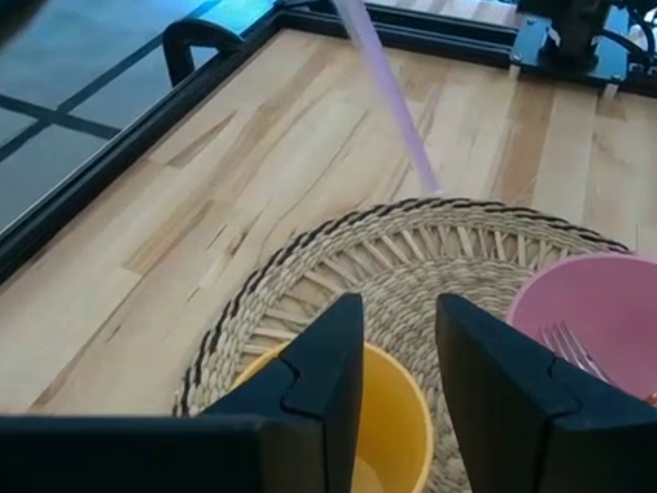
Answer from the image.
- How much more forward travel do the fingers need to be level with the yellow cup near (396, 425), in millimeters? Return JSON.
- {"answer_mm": 87}
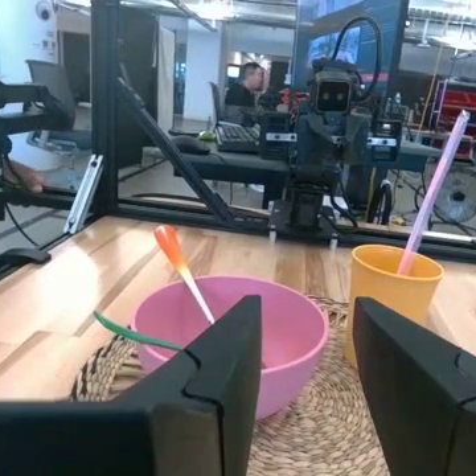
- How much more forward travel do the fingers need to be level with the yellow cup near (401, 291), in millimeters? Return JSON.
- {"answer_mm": 239}
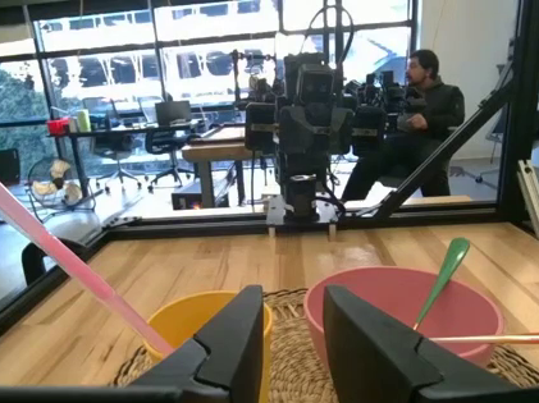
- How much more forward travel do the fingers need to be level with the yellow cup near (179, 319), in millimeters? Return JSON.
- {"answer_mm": 151}
